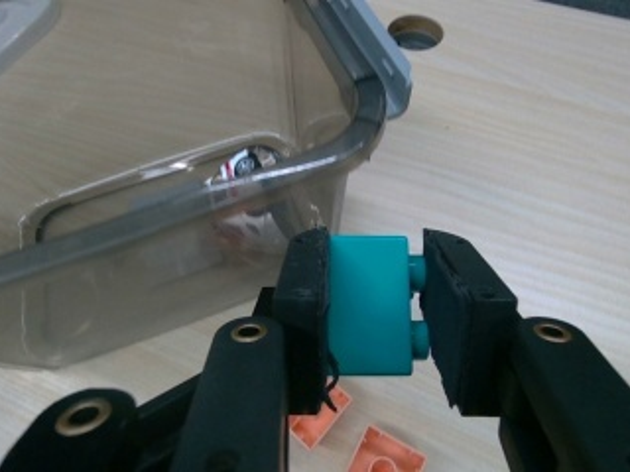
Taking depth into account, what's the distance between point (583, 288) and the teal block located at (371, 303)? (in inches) 8.6 in
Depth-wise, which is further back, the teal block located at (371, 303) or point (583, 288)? Point (583, 288)
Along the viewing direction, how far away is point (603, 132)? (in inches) 12.1 in
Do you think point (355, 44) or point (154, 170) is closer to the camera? Point (355, 44)
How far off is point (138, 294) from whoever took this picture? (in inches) 7.8 in
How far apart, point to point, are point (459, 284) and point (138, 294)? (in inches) 6.3 in
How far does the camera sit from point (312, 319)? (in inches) 2.9 in
